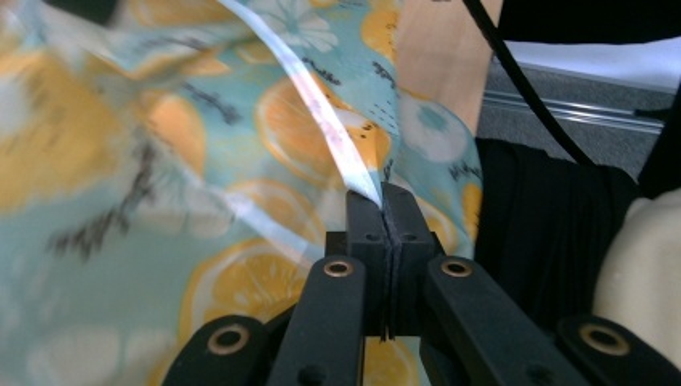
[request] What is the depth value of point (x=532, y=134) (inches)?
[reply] 43.4 inches
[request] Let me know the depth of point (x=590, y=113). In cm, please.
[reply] 109.9 centimeters
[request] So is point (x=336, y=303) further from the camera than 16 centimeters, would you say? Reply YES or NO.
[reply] NO
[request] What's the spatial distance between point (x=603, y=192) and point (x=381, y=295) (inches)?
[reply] 11.6 inches
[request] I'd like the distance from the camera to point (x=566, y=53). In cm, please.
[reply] 116.5 centimeters
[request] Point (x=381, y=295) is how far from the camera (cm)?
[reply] 8.5 centimeters
